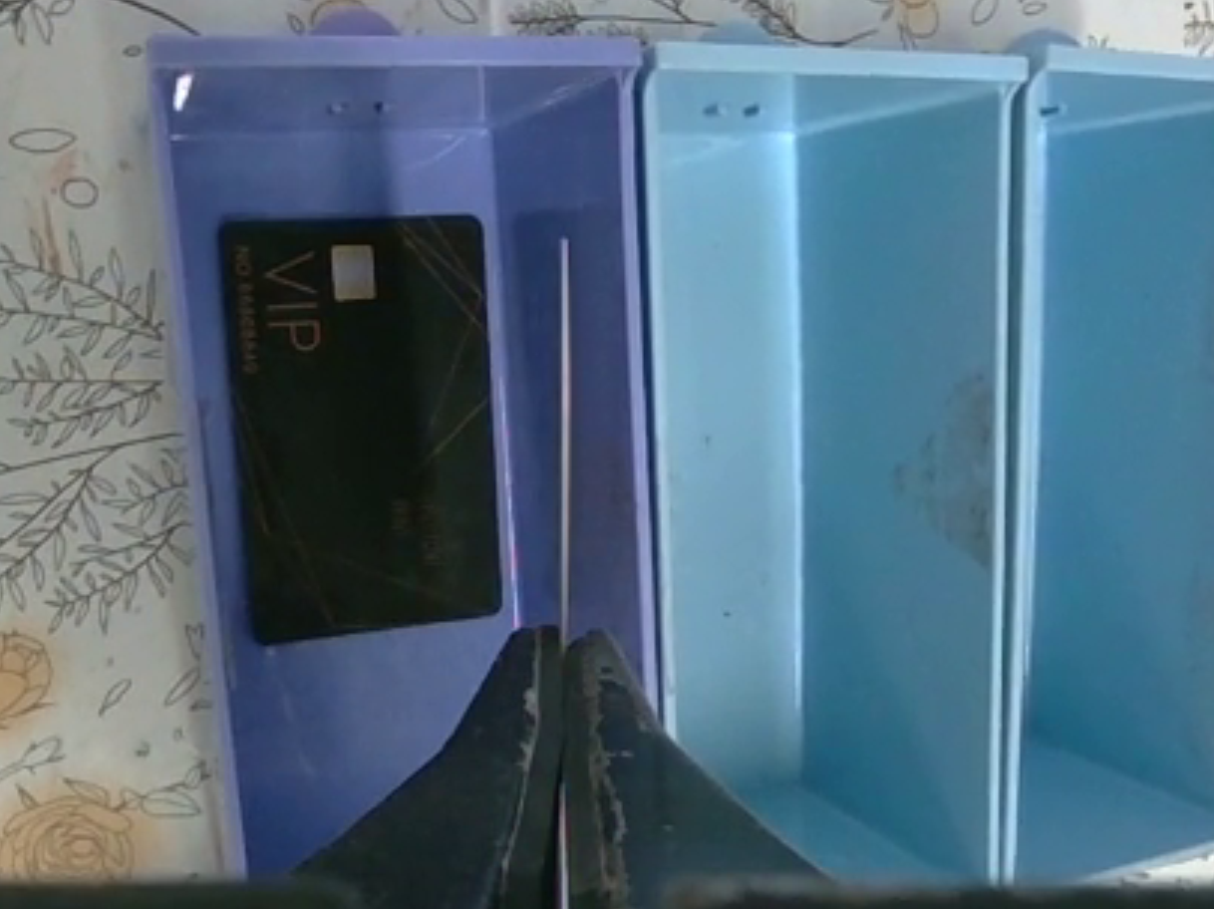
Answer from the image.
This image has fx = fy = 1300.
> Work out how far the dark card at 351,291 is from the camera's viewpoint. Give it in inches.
10.3
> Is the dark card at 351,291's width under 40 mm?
No
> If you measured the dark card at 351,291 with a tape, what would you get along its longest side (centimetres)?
8.4
